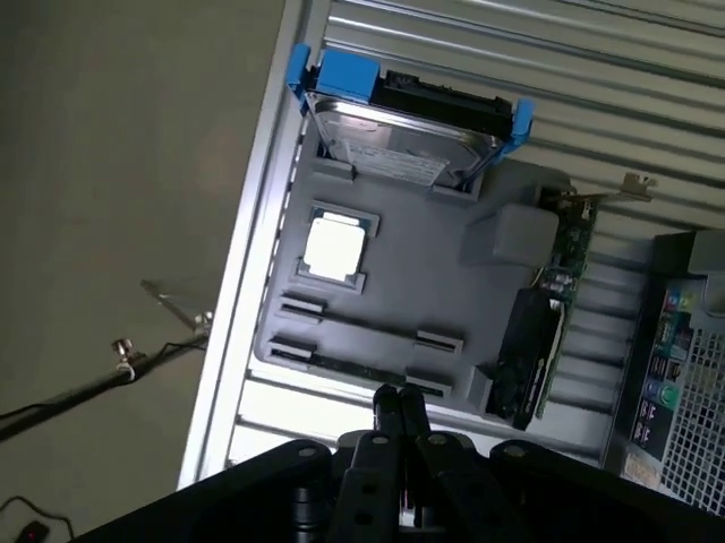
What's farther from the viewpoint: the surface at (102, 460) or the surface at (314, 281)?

the surface at (102, 460)

